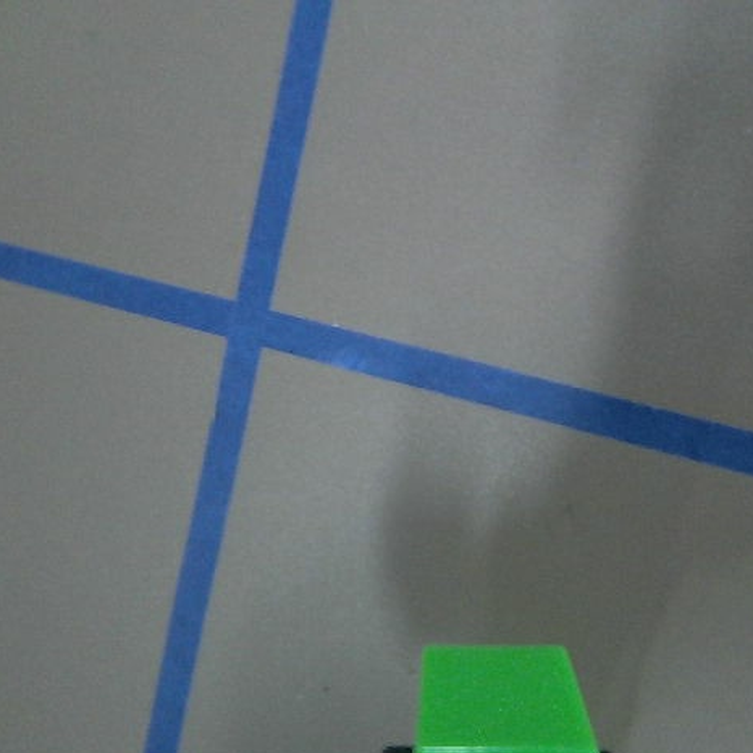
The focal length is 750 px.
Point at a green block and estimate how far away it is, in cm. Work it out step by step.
Position in the image: (500, 703)
Endpoints: (419, 710), (587, 710)
Size in the image = 587 − 419 = 168 px
Actual size ≈ 3.0 cm
Distance = focal length × actual size / size in the image = 750 × 3.0 / 168 = 13.4 cm
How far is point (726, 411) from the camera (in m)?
0.176
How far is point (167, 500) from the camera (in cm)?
20.6
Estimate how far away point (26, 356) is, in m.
0.212
